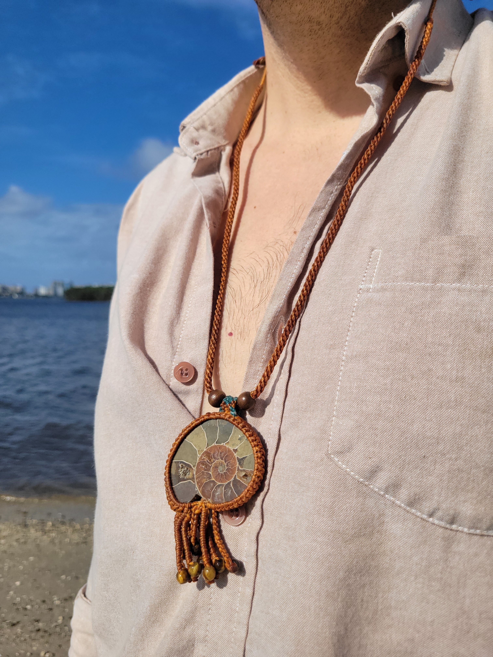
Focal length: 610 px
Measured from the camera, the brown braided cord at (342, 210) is 348 mm away.
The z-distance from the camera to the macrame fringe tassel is 311 mm.
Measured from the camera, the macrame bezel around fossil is 311 mm away.
